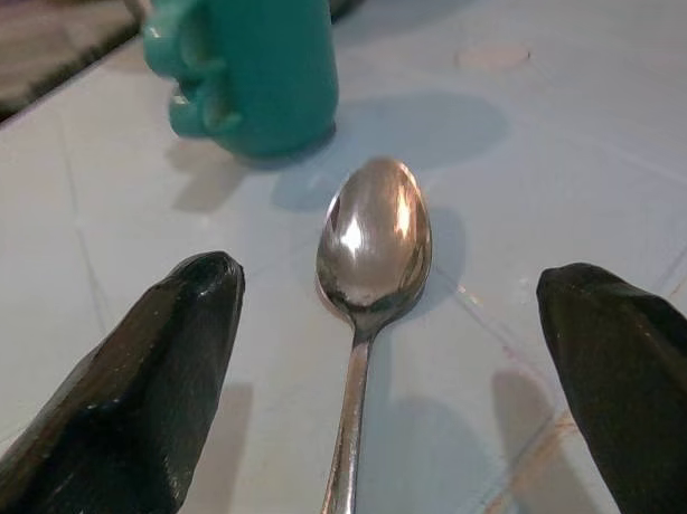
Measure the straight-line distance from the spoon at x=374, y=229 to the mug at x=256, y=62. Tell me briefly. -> Looks like 8.5 cm.
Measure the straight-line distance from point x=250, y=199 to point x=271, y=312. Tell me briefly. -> Looks like 7.1 cm.
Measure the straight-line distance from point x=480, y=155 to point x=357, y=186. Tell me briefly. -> Looks like 7.5 cm.
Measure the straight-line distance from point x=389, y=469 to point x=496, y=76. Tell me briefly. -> Looks like 22.9 cm.
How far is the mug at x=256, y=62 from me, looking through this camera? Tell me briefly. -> 17.5 cm.
